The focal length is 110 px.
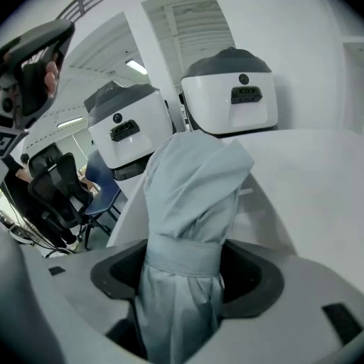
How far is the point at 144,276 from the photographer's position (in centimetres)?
7.1

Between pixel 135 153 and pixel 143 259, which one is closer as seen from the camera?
pixel 143 259

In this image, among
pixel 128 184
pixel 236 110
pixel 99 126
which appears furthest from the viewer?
pixel 128 184

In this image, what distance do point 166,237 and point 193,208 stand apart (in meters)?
0.029

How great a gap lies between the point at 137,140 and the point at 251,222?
2.129 feet

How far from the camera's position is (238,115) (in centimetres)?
43.7

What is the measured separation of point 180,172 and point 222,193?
0.038 meters

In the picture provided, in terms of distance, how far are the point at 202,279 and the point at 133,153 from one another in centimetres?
65.5

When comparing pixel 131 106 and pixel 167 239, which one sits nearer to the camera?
pixel 167 239

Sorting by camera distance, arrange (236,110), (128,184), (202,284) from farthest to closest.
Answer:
1. (128,184)
2. (236,110)
3. (202,284)

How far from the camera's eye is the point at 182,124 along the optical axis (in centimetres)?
108.7

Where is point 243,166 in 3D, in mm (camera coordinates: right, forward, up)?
(50, 79, 13)

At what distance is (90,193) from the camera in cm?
113.0

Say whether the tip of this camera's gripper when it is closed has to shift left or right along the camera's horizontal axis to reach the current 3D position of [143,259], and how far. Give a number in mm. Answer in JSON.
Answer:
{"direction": "left", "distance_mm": 32}

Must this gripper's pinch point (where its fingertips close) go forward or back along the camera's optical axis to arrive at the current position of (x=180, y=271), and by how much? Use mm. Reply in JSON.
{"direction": "back", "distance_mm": 40}

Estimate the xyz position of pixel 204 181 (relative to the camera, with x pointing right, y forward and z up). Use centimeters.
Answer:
(1.7, 7.8, 0.0)

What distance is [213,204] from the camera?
0.246 ft

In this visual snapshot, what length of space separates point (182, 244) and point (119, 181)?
0.747 meters

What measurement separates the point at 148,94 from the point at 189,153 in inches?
24.19

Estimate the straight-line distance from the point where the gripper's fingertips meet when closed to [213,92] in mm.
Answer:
566

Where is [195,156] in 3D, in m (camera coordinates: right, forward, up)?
(0.012, 0.090, 0.022)

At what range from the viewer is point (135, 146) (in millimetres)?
584

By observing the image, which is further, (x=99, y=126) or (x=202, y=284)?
(x=99, y=126)

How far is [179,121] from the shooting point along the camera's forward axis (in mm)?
1065

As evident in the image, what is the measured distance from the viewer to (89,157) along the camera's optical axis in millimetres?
938

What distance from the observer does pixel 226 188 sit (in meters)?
0.079

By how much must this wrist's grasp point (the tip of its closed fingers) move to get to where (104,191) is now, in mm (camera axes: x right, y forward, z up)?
(-856, 937, -45)
